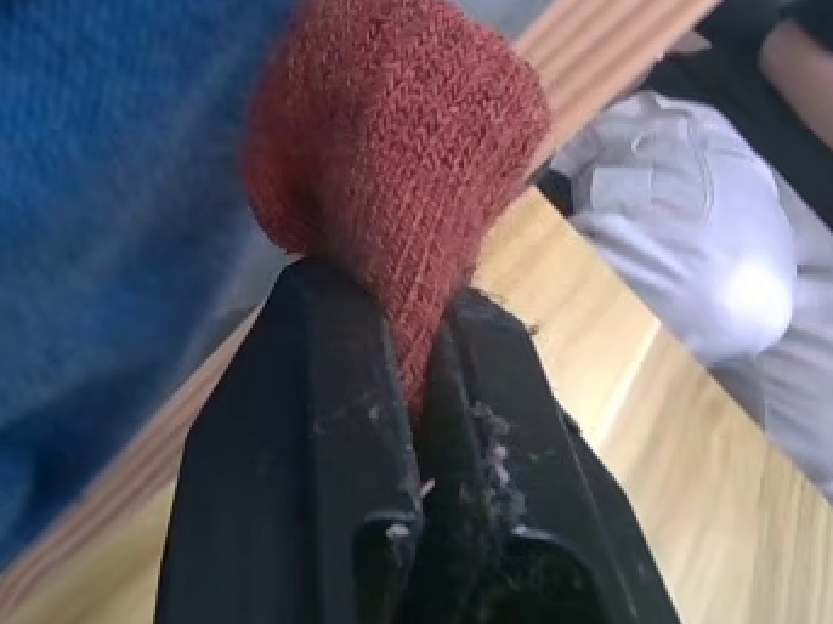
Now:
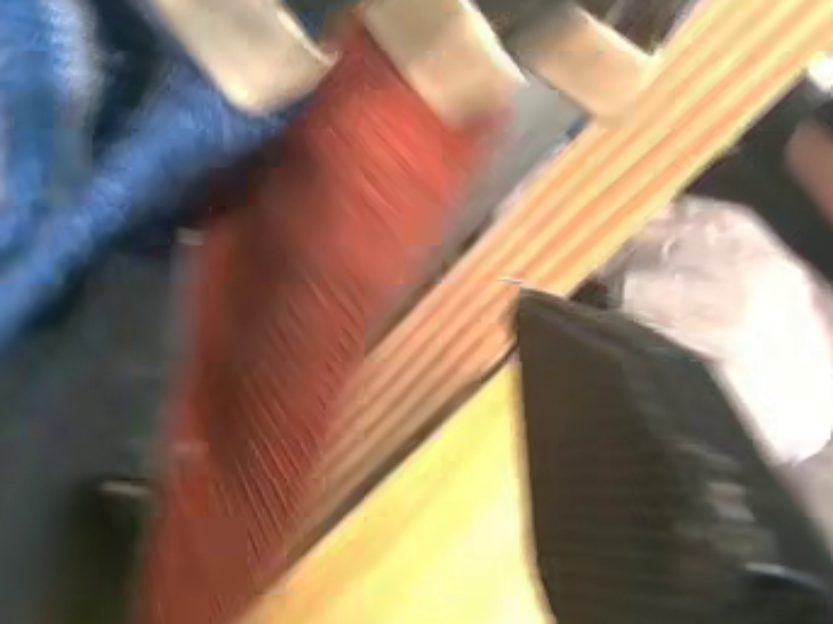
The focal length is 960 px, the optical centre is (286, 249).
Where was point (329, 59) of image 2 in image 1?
moved
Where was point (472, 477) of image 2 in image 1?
hidden
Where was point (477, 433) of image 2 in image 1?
hidden
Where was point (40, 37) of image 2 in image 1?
moved
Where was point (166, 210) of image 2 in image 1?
moved
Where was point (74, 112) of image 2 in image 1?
moved
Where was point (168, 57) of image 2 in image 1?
moved
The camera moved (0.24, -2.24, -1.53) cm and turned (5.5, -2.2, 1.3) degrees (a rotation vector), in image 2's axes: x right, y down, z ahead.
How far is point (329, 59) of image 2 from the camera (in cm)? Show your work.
Match in image 1: it moved, so can't triangulate
Depth ~ 8.8 cm
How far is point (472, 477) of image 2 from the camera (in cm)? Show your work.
Match in image 1: hidden, so can't triangulate
Depth ~ 39.9 cm
